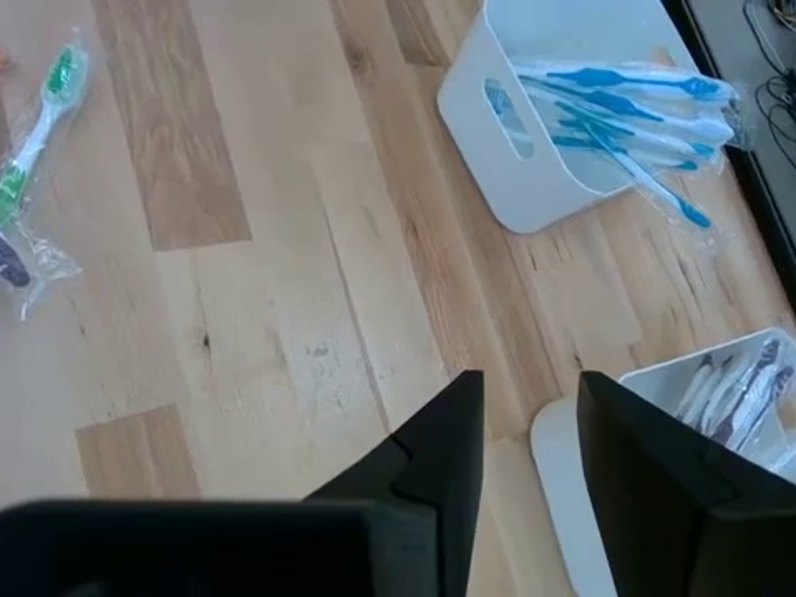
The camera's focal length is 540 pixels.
The green toothbrush is located 292 mm from the end effector's fingertips.
